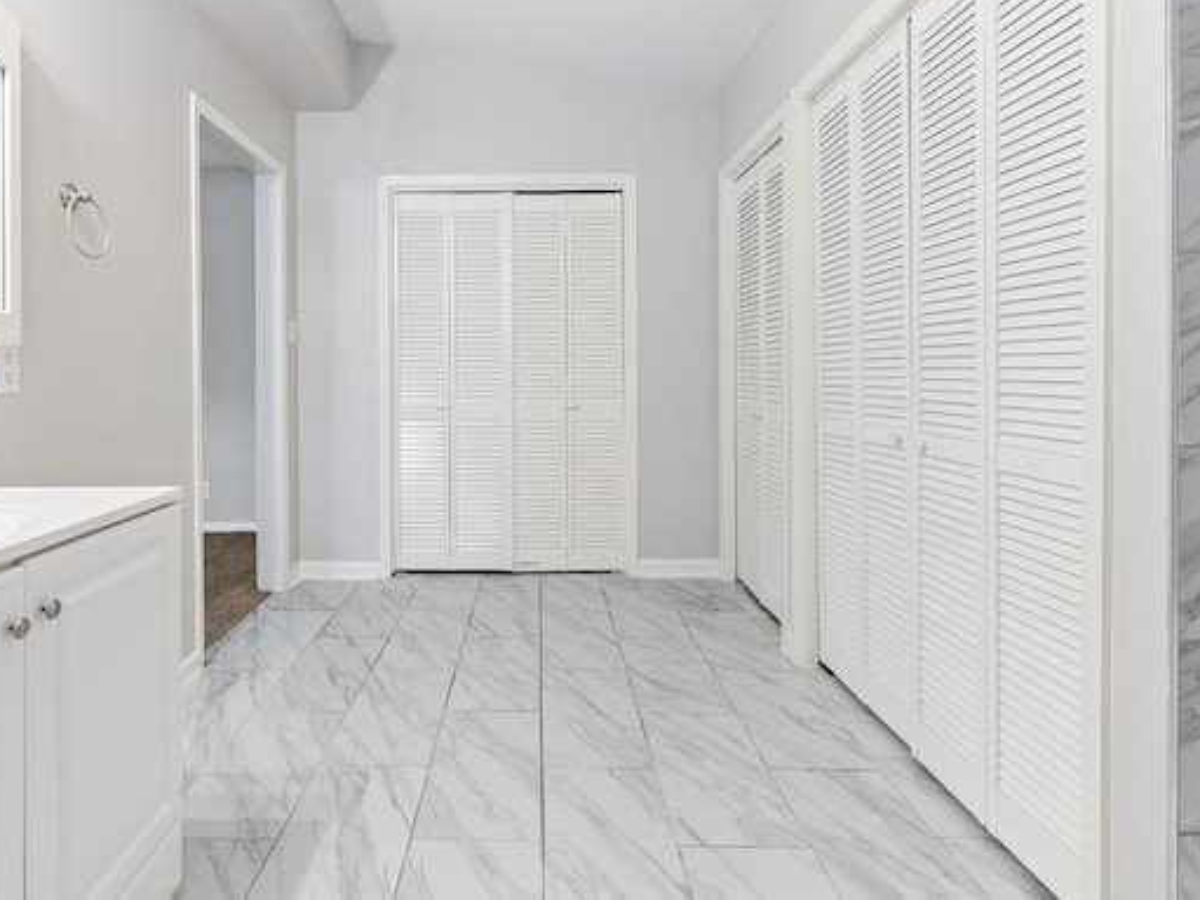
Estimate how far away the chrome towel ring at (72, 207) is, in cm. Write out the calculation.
Endpoints: (75, 184), (91, 259)
Actual size ≈ 21.5 cm
Size in pixels = √((91 - 75)² + (259 - 184)²) = 77 px
Focal length ≈ 760 px
Distance = focal length × actual size / size in pixels = 760 × 21.5 / 77 = 212.2 cm
